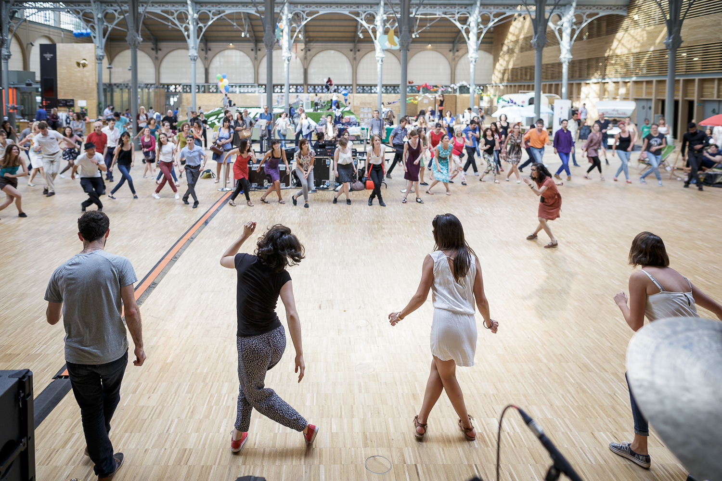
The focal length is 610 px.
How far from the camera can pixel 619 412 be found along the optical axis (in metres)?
4.33

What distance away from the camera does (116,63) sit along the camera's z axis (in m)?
49.7

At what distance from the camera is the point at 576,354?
5426 millimetres

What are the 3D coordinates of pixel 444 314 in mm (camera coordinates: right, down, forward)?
(508, 453, 3721)

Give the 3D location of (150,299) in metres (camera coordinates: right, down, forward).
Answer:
(-2.39, 0.68, 6.96)

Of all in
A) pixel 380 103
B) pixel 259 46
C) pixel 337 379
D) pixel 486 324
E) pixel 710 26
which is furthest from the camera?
pixel 259 46

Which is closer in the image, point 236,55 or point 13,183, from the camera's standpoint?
point 13,183

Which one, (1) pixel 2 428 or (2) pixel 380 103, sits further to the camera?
(2) pixel 380 103

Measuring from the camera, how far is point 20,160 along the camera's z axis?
10820mm

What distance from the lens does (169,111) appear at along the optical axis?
2706 centimetres

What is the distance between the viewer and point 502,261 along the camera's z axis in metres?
8.62

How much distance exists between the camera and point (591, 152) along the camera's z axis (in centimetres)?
1625

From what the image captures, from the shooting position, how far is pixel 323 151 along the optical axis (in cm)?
1555

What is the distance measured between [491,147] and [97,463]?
48.5 ft

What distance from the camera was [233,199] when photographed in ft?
42.2

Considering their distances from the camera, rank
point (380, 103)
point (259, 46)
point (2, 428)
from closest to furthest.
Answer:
1. point (2, 428)
2. point (380, 103)
3. point (259, 46)

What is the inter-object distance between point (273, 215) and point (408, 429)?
329 inches

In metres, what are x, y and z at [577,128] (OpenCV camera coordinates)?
(11.07, -5.73, 31.27)

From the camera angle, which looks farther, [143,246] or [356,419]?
[143,246]

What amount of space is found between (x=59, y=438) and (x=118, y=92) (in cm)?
4129

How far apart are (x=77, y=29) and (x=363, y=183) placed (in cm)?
3924

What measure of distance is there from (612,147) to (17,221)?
2327cm

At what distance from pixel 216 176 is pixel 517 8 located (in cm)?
2349
